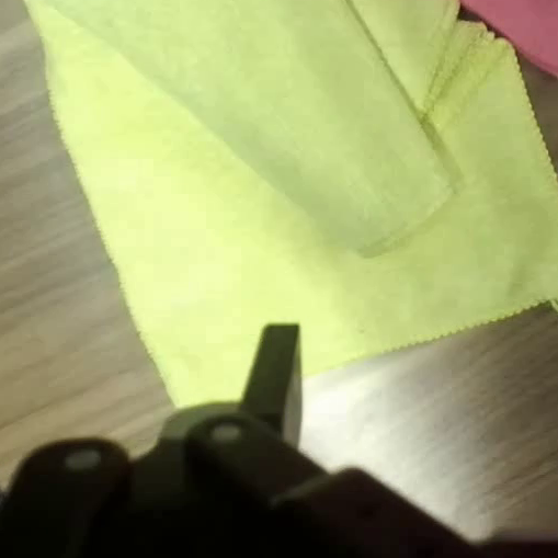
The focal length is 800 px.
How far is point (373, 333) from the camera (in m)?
0.295
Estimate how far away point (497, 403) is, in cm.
30.8
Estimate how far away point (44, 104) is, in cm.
28.5
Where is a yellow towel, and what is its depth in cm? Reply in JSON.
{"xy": [303, 140], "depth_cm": 24.6}
